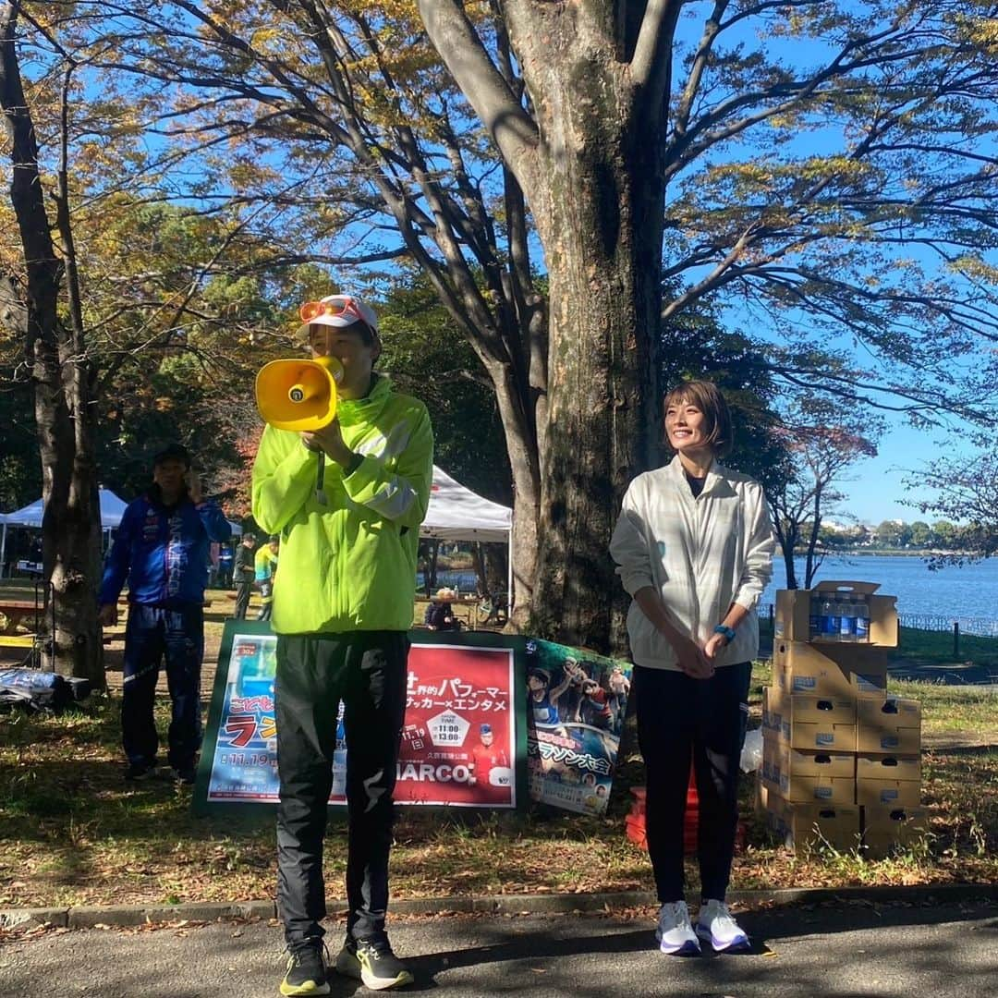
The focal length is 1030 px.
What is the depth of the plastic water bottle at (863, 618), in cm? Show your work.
Endpoints: (862, 594), (860, 643)
Physical size ≈ 21.8 cm
Apparent size = sqrt((862 - 860)^2 + (643 - 594)^2) = 49 px
Distance = focal length * physical size / apparent size = 1030 * 21.8 / 49 = 458.2 cm
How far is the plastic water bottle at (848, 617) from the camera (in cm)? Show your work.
Endpoints: (848, 598), (847, 642)
Physical size ≈ 19.6 cm
Apparent size = sqrt((848 - 847)^2 + (642 - 598)^2) = 44 px
Distance = focal length * physical size / apparent size = 1030 * 19.6 / 44 = 458.8 cm
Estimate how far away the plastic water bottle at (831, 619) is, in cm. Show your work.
Endpoints: (831, 598), (830, 641)
Physical size ≈ 19.1 cm
Apparent size = sqrt((831 - 830)^2 + (641 - 598)^2) = 43 px
Distance = focal length * physical size / apparent size = 1030 * 19.1 / 43 = 457.5 cm
